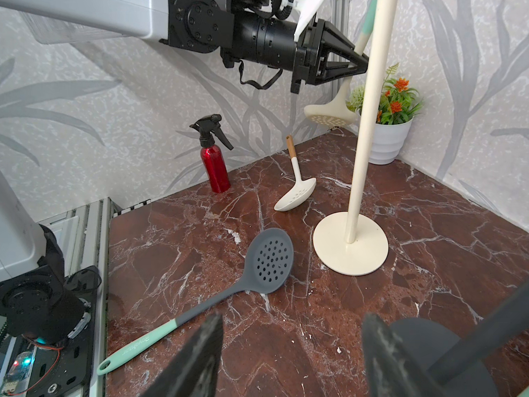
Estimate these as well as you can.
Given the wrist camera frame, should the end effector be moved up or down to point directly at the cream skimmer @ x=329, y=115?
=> Up from the camera's view.
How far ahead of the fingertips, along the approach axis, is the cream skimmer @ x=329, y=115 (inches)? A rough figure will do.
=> The cream skimmer @ x=329, y=115 is 14 inches ahead.
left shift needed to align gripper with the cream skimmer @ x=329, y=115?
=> no
